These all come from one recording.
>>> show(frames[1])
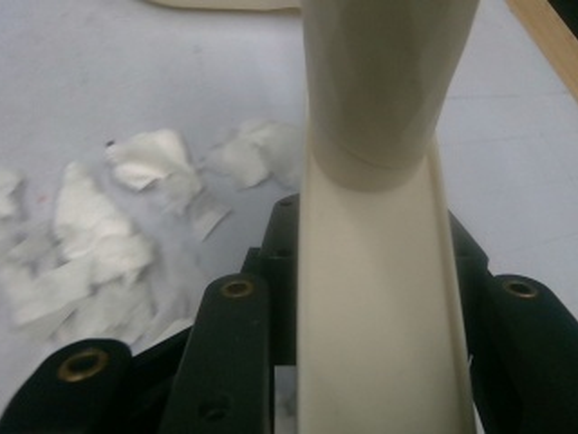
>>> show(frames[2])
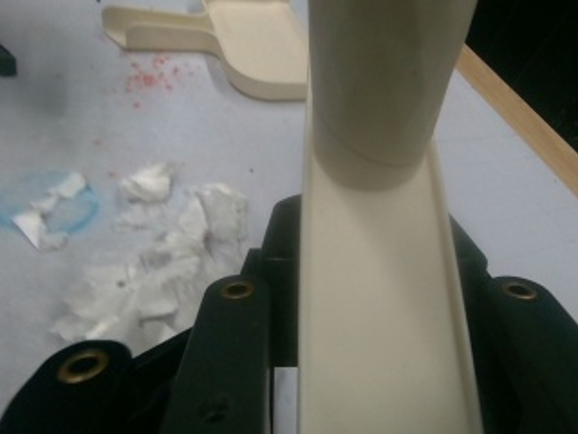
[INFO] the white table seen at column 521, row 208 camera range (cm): 30
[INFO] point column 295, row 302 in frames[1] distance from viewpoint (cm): 8
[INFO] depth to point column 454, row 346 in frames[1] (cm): 7
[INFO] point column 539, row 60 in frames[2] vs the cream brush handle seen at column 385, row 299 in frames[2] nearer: cream brush handle seen at column 385, row 299 in frames[2]
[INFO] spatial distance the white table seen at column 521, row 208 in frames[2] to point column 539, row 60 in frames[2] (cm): 115
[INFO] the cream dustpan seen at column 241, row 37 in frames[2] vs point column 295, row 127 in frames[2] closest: point column 295, row 127 in frames[2]
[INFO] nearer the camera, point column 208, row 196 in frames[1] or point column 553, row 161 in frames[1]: point column 208, row 196 in frames[1]
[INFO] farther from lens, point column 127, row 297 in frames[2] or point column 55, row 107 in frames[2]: point column 55, row 107 in frames[2]
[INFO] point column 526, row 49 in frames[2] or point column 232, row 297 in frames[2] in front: point column 232, row 297 in frames[2]
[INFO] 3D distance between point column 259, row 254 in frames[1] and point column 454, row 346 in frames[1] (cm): 4
